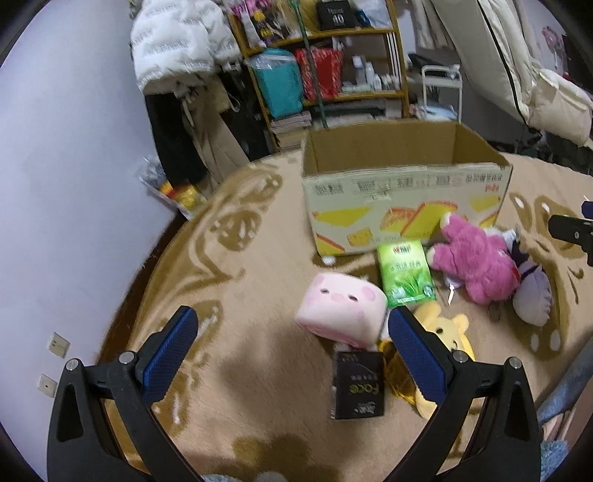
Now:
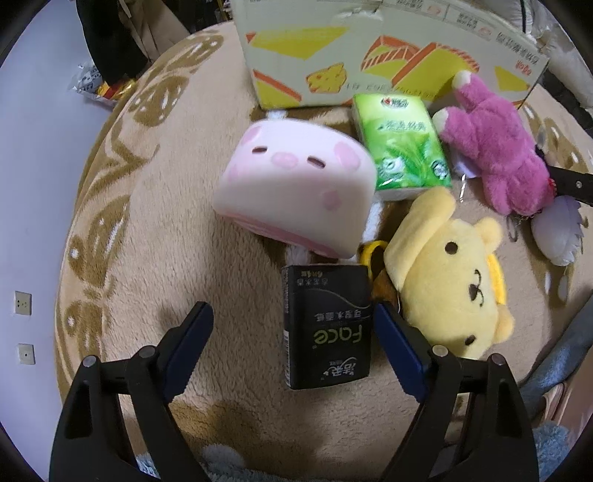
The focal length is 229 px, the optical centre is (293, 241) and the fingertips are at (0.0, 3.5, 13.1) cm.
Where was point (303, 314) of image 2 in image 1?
[344, 375]
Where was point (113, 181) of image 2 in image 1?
[202, 286]
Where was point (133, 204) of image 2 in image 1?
[227, 308]
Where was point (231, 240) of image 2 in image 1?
[300, 338]
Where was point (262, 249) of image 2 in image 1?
[319, 344]
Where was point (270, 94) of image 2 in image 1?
[325, 247]
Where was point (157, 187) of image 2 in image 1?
[246, 299]
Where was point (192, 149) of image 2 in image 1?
[271, 277]
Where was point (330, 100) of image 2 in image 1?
[362, 250]
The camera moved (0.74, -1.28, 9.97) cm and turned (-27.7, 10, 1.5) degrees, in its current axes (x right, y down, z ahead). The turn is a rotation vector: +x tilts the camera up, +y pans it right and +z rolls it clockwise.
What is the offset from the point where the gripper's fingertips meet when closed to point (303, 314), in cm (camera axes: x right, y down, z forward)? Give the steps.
Match in image 1: (344, 375)
Lens distortion: too large to triangulate
Depth ≈ 10.3 cm
Right of the camera = (x − centre x) × depth ÷ focal length = (303 − 293) × 10.3 ÷ 229 = 0.4 cm
Down from the camera = (y − centre y) × depth ÷ focal length = (314 − 241) × 10.3 ÷ 229 = 3.3 cm
From the fingertips = (right, down, depth) − fingertips = (0.4, 3.3, 10.3) − (0.0, 3.5, 13.1) = (0.4, -0.2, -2.8) cm
Between the fingers? maybe
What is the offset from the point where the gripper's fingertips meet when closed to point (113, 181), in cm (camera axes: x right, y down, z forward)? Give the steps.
Match in image 1: (202, 286)
Lens distortion: too large to triangulate
Depth ≈ 18.2 cm
Right of the camera ≈ -19.3 cm
Down from the camera ≈ -6.5 cm
From the fingertips = (right, down, depth) − fingertips = (-19.3, -6.5, 18.2) − (0.0, 3.5, 13.1) = (-19.3, -10.0, 5.1) cm
Between the fingers? no
